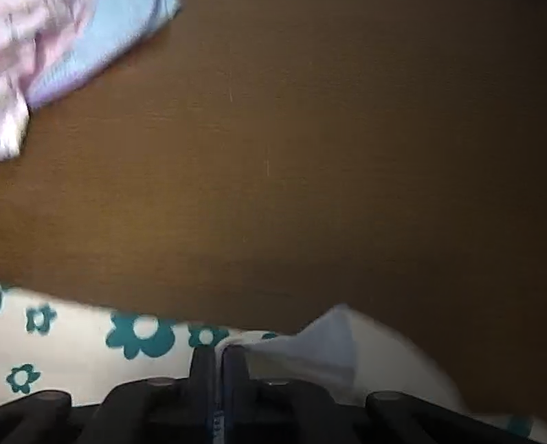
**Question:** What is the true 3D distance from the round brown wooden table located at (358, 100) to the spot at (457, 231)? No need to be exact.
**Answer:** 103 mm

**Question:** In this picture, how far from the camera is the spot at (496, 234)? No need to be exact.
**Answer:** 220 mm

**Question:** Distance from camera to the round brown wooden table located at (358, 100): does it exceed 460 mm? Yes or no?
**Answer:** no

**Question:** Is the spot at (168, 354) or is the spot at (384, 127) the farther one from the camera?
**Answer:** the spot at (384, 127)

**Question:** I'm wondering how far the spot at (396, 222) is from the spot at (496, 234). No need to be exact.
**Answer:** 47 mm

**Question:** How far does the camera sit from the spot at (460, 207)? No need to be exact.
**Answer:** 231 mm

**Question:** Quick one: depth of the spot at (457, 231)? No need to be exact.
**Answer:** 223 mm

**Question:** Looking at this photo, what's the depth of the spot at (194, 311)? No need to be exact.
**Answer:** 205 mm

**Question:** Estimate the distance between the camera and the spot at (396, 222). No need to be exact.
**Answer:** 228 mm

